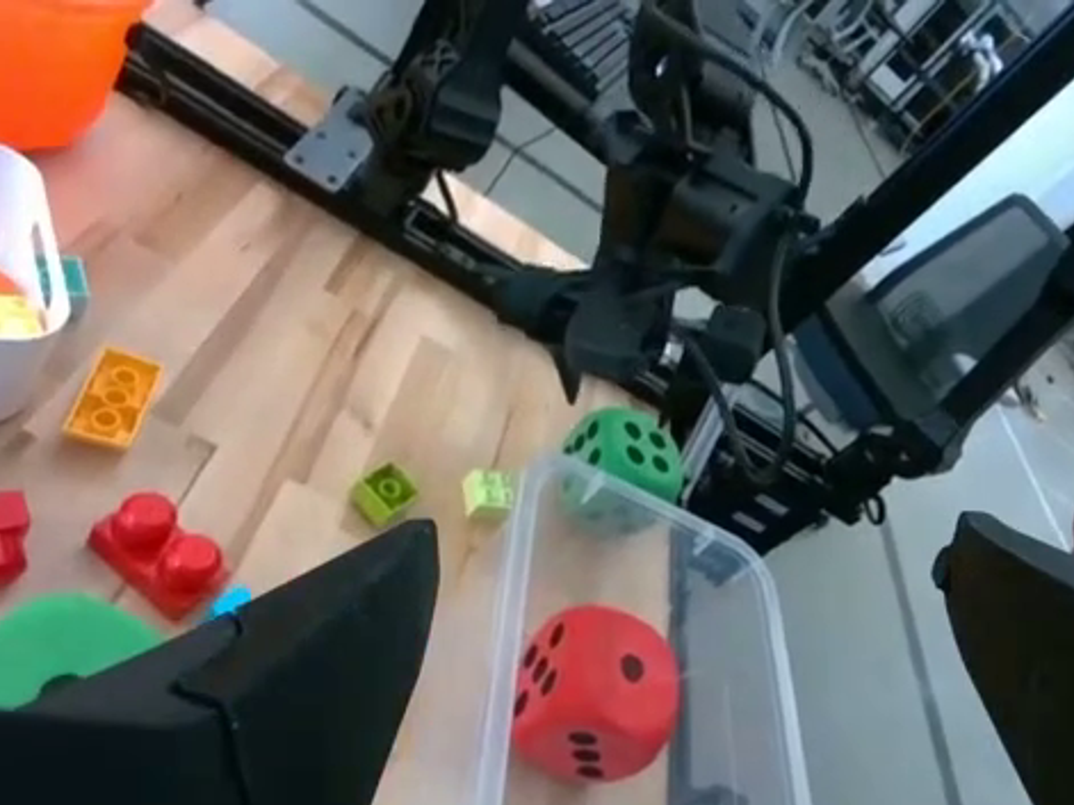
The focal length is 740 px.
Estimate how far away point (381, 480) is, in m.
0.502
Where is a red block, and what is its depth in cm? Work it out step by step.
Position in the image: (167, 559)
Opposite edges: (117, 511), (206, 596)
Span in pixels = sqrt((206 - 117)^2 + (596 - 511)^2) = 123 px
Real span ≈ 6.1 cm
Depth = focal length * real span / span in pixels = 740 * 6.1 / 123 = 36.7 cm
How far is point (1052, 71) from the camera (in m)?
0.550
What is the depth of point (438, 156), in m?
0.626
